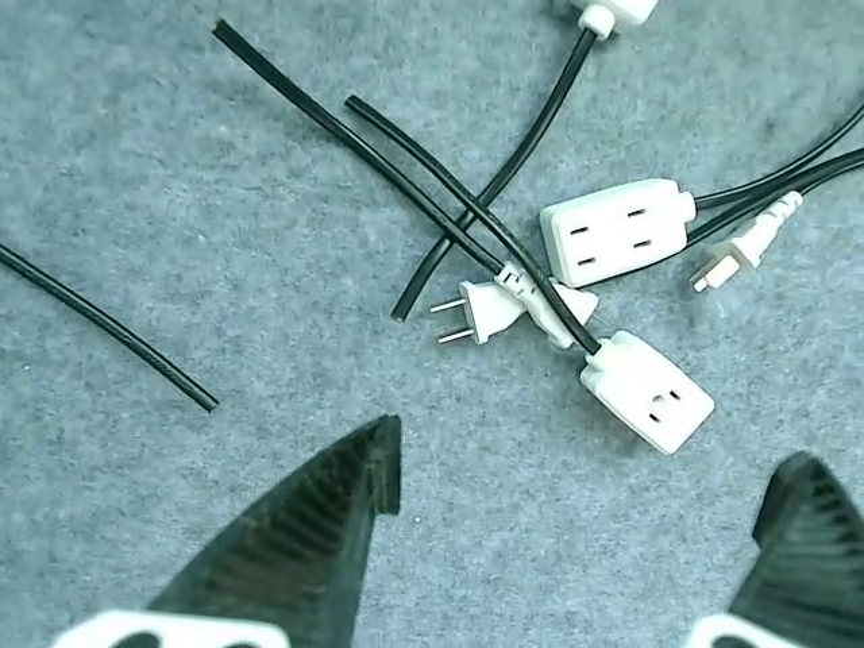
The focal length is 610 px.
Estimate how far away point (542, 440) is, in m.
0.259
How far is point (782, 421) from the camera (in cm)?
27.1
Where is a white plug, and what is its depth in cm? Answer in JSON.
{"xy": [616, 230], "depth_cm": 22.3}
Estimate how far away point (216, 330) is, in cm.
23.4
